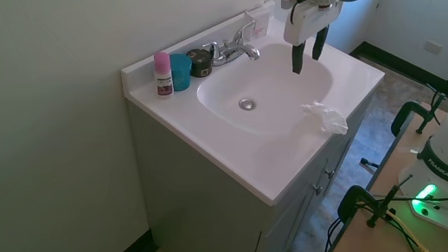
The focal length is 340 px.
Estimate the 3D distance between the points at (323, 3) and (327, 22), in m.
0.10
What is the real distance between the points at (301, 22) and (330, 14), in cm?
13.5
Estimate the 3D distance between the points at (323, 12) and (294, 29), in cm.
11.1
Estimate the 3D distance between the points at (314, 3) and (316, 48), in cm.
16.1
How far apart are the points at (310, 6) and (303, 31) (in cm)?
5.2
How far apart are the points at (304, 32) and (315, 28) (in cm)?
4.5
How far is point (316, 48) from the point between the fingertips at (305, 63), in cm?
4.9
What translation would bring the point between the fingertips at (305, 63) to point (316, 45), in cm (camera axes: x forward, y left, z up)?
0.5, -2.7, 4.6
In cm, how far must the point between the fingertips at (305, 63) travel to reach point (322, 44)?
6.3
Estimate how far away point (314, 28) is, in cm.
74.7
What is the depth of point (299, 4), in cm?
67.7
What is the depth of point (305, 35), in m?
0.73
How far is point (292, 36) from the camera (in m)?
0.70
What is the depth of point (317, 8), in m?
0.72
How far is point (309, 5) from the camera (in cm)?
69.8
